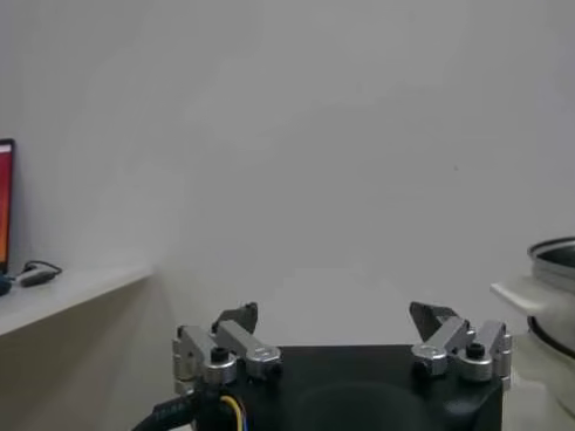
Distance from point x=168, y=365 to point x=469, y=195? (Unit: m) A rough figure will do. 0.60 m or so.
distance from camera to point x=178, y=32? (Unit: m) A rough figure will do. 0.67 m, roughly.
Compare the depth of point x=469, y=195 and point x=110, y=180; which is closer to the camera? point x=469, y=195
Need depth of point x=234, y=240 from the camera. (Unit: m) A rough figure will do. Roughly 0.67 m.
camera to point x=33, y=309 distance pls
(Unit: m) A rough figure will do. Point x=33, y=309 sits about 0.43 m away.
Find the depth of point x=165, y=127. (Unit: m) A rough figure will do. Point x=165, y=127 sits about 0.68 m away.
